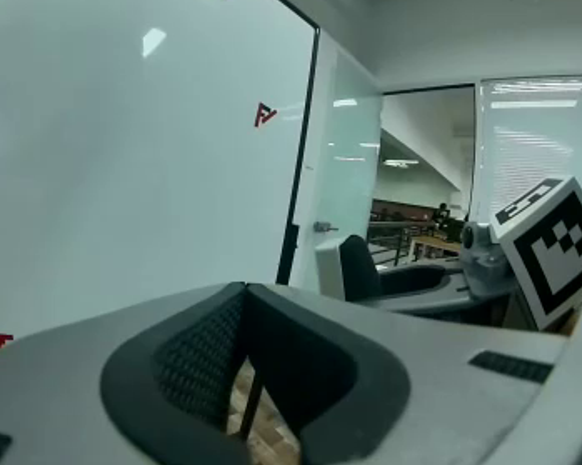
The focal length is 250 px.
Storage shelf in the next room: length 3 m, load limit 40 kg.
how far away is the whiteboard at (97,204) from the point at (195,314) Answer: About 36.3 cm apart.
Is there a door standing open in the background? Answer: Yes, it is open.
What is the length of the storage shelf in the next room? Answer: 3 m
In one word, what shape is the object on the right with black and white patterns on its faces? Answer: Cube
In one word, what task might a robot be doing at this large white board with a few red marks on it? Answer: Wiping
